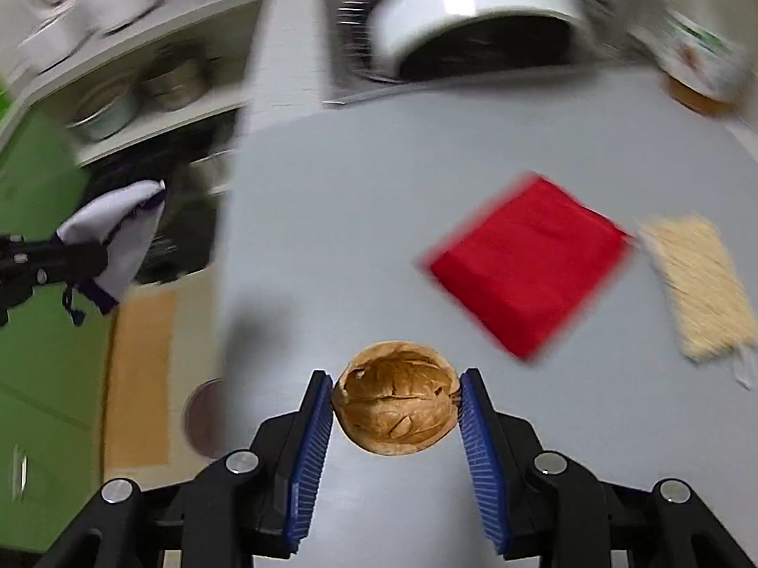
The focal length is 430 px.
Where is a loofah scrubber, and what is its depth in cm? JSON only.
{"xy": [704, 287], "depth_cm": 22.4}
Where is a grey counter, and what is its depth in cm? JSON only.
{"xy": [393, 557], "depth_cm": 19.1}
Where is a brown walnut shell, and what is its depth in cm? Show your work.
Pixel: (396, 406)
Opposite edges: (396, 341), (396, 456)
Span in the image = 456 - 341 = 115 px
Physical span ~ 3.5 cm
Depth = focal length * physical span / span in the image = 430 * 3.5 / 115 = 13.1 cm
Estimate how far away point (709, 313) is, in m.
0.217
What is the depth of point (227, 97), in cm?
121.0
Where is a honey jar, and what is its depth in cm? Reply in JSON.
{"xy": [715, 38], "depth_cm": 26.3}
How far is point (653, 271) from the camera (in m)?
0.258
